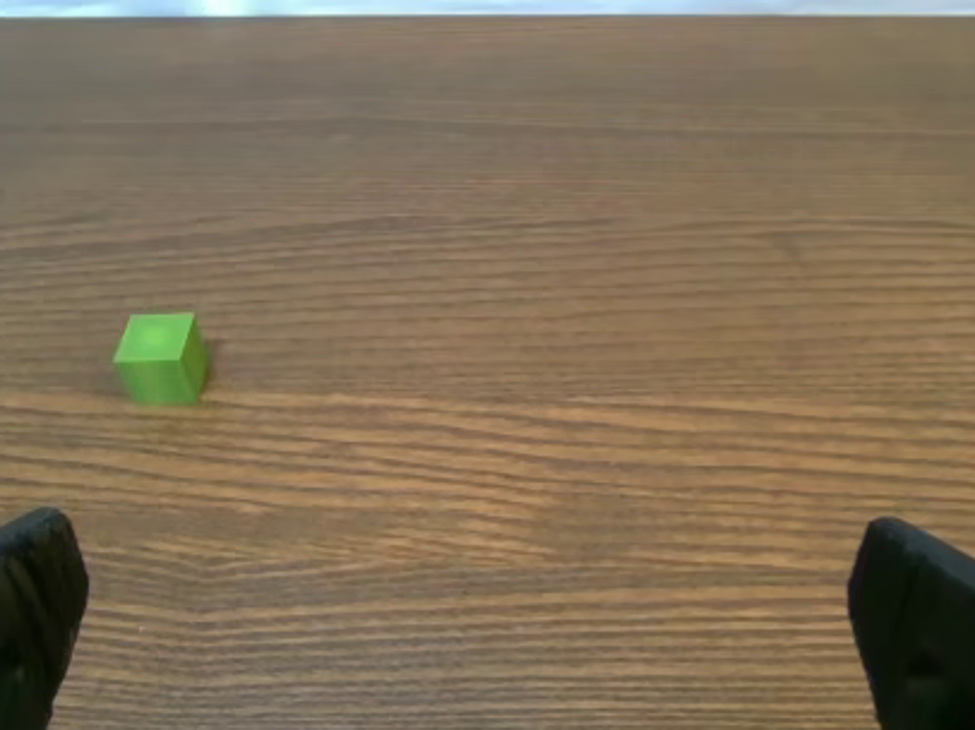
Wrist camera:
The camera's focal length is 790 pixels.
Q: I'm about to grab the small green plastic cube. How wide is it in centimetres? No need to be exact. Tell me briefly.
A: Around 4 centimeters, I'd say.
Q: Checking: how far is the small green plastic cube from my camera right now in centimetres? No need to be exact. Tell me briefly.
A: 31 centimeters.
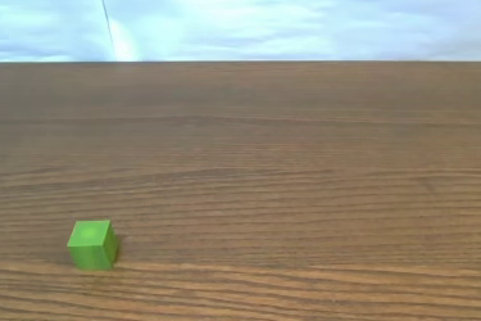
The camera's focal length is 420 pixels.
Q: Checking: how far is the small green plastic cube from my camera right now in centimetres? No need to be exact. Tell me briefly.
A: 31 centimeters.
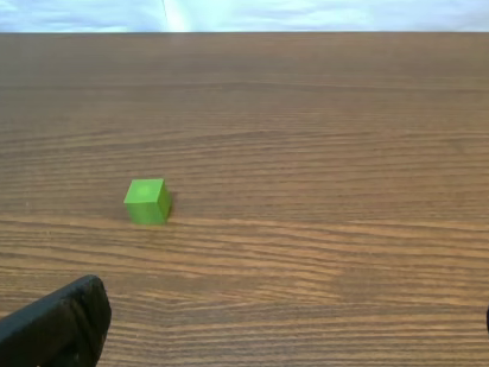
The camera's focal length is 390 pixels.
Q: Checking: how far is the small green plastic cube from my camera right now in centimetres? No need to be exact. Tell me briefly.
A: 31 centimeters.
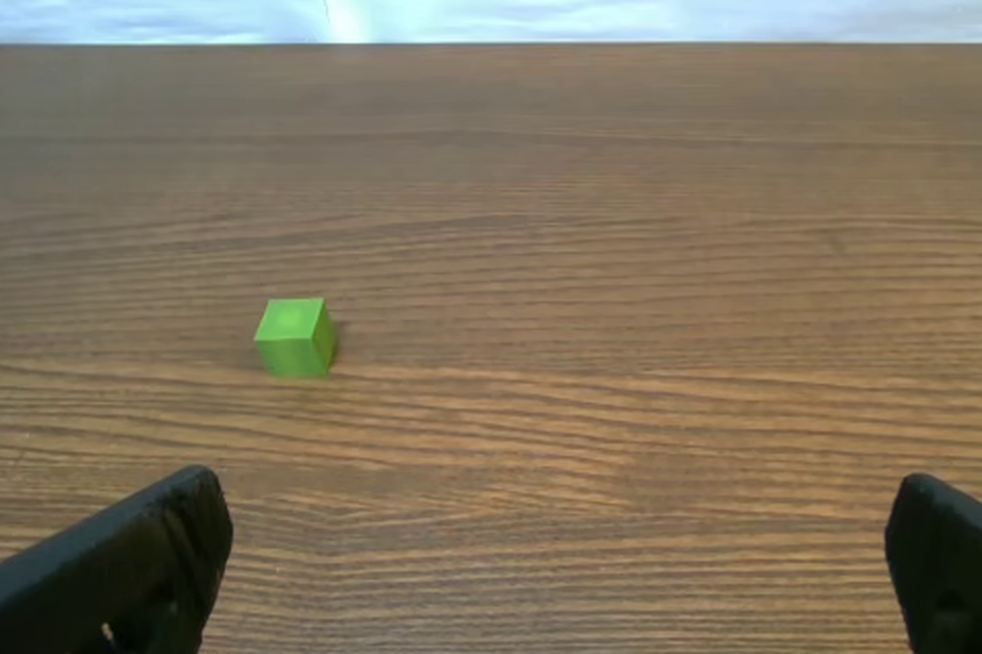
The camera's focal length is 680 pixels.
Q: Checking: how far is the small green plastic cube from my camera right now in centimetres? No need to be exact. Tell me briefly.
A: 31 centimeters.
